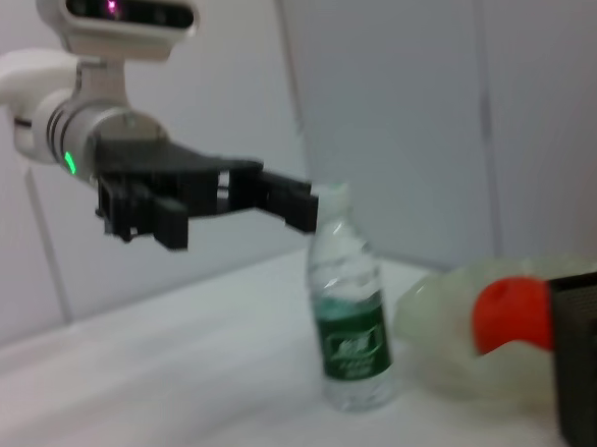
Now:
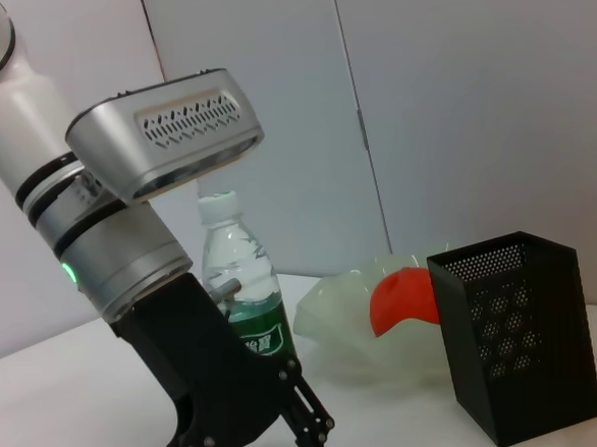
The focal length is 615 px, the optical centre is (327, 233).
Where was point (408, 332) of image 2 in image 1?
[514, 354]
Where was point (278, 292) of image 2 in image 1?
[380, 291]
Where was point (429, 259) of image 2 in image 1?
[551, 282]
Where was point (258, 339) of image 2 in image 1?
[356, 339]
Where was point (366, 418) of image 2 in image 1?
[459, 436]
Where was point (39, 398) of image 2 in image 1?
[143, 357]
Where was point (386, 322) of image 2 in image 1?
[491, 337]
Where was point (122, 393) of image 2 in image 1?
[219, 364]
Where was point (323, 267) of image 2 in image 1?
[424, 258]
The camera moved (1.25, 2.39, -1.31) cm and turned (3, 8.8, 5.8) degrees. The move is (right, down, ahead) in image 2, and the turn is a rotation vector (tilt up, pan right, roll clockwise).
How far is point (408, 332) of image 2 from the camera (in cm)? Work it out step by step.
Same point in image 1: (514, 354)
Lens distortion: small
With the camera's turn undone = (514, 354) rotated by (-3, -8.8, -5.8) degrees = (429, 368)
Parallax in y = 368 - 332 = 36 px
Pixels from centre = 368 - 233 = 135 px
Depth = (focal length · move down - pixels from centre · move ahead) / parallax = (615 · 2.39 - 135 · (-1.31)) / 36 = (1469.85 - (-176.85)) / 36 = 1646.7 / 36 = 45.7 cm
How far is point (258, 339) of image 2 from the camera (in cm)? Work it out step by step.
Same point in image 1: (356, 339)
Lens distortion: small
With the camera's turn undone = (356, 339) rotated by (-3, -8.8, -5.8) degrees = (274, 374)
Parallax in y = 374 - 339 = 35 px
Pixels from centre = 374 - 233 = 141 px
Depth = (focal length · move down - pixels from centre · move ahead) / parallax = (615 · 2.39 - 141 · (-1.31)) / 35 = (1469.85 - (-184.71)) / 35 = 1654.56 / 35 = 47.3 cm
